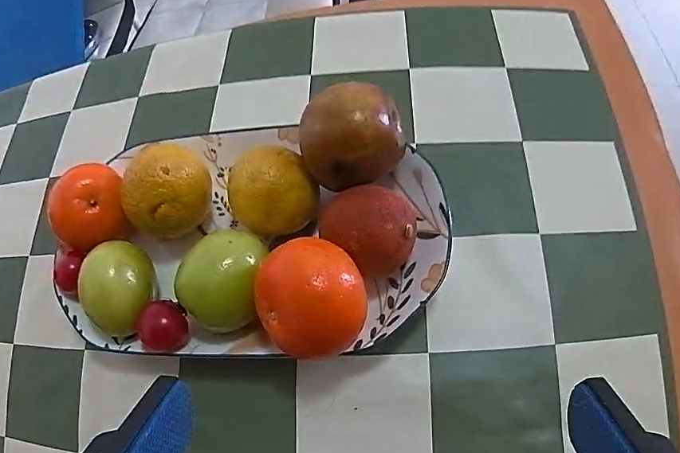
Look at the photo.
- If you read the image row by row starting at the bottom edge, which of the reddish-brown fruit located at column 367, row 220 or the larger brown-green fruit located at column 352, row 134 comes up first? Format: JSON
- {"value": "the reddish-brown fruit"}
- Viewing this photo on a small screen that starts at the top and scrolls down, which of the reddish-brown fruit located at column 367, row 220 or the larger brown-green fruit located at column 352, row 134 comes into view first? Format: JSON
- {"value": "the larger brown-green fruit"}
